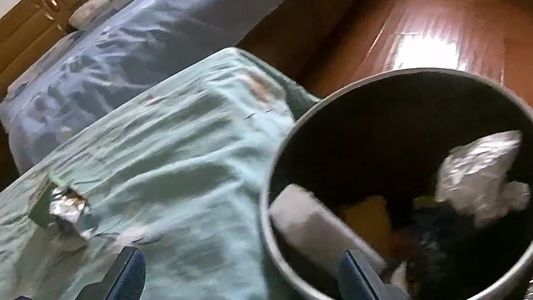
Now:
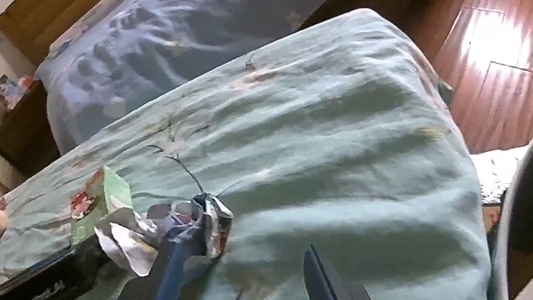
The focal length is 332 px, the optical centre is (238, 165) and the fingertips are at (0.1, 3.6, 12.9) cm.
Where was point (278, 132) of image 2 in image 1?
[154, 132]
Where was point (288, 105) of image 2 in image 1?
[163, 116]
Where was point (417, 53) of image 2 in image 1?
[259, 74]
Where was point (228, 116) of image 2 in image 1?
[131, 129]
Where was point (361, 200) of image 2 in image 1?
[183, 160]
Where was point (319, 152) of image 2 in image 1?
[170, 139]
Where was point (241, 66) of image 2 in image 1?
[145, 97]
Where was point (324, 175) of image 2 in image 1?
[170, 150]
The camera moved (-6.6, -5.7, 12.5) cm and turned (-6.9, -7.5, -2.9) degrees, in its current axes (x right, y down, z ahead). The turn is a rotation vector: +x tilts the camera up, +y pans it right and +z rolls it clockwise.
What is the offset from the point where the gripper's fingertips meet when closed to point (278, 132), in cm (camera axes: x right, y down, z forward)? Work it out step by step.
Same point in image 1: (154, 132)
Lens distortion: small
With the camera's turn undone = (154, 132) rotated by (6.9, 7.5, 2.9) degrees = (201, 89)
Disparity in x = 201 − 278 = -77 px
Pixels from centre = 201 − 238 = -37 px
Depth = (focal length × move right − pixels from centre × move ahead) ÷ disparity = (332 × (-6.6) − (-37) × 12.5) ÷ (-77) = (-2191.2 − (-462.5)) ÷ (-77) = -1728.7 ÷ (-77) = 22.5 cm
Right of the camera = (x − centre x) × depth ÷ focal length = (278 − 238) × 22.5 ÷ 332 = 2.7 cm
Down from the camera = (y − centre y) × depth ÷ focal length = (132 − 165) × 22.5 ÷ 332 = -2.2 cm
Offset = (right, down, depth) − fingertips = (2.7, -2.2, 22.5) − (0.1, 3.6, 12.9) = (2.6, -5.8, 9.6) cm
Would the fingertips close on that exact spot? no
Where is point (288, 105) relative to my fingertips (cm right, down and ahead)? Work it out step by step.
Same point in image 1: (163, 116)
Lens distortion: small
With the camera's turn undone = (163, 116) rotated by (6.9, 7.5, 2.9) degrees = (210, 73)
Disparity in x = 210 − 288 = -78 px
Pixels from centre = 210 − 238 = -28 px
Depth = (focal length × move right − pixels from centre × move ahead) ÷ disparity = (332 × (-6.6) − (-28) × 12.5) ÷ (-78) = (-2191.2 − (-350)) ÷ (-78) = -1841.2 ÷ (-78) = 23.6 cm
Right of the camera = (x − centre x) × depth ÷ focal length = (288 − 238) × 23.6 ÷ 332 = 3.6 cm
Down from the camera = (y − centre y) × depth ÷ focal length = (105 − 165) × 23.6 ÷ 332 = -4.3 cm
Offset = (right, down, depth) − fingertips = (3.6, -4.3, 23.6) − (0.1, 3.6, 12.9) = (3.5, -7.9, 10.7) cm
Would the fingertips close on that exact spot? no
